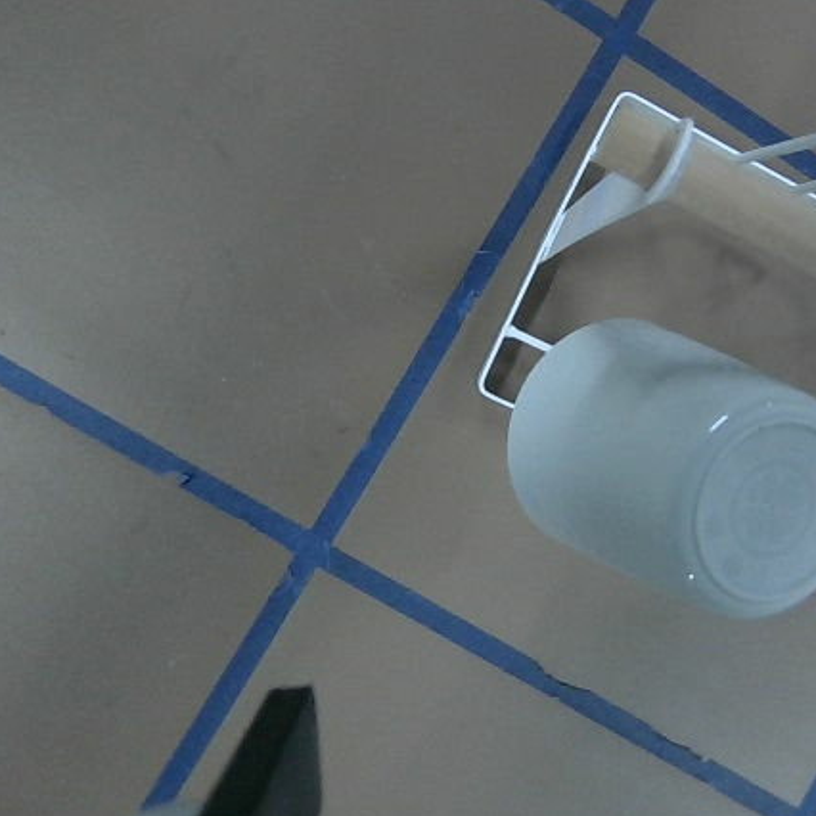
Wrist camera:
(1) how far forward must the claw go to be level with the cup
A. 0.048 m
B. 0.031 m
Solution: A
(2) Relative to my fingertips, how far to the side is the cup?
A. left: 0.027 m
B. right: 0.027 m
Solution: B
